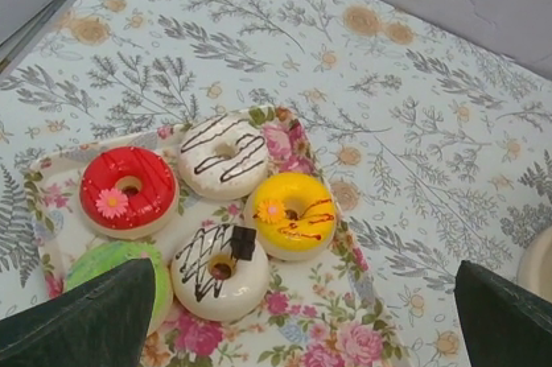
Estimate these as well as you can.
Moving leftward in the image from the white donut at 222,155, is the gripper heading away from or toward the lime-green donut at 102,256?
toward
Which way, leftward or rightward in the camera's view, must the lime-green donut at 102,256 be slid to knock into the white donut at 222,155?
rightward
